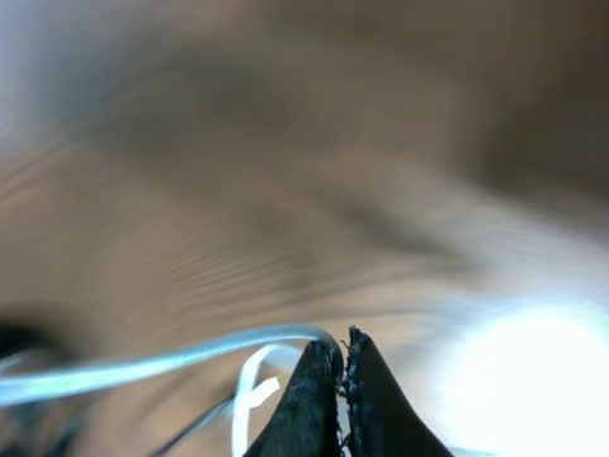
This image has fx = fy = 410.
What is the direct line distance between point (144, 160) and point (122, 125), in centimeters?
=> 3.5 cm
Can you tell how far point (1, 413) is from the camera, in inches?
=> 16.4 in
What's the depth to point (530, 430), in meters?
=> 0.152 m
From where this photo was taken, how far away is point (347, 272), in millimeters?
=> 196 mm
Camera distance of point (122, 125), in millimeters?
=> 297 mm
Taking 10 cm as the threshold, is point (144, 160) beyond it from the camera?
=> yes
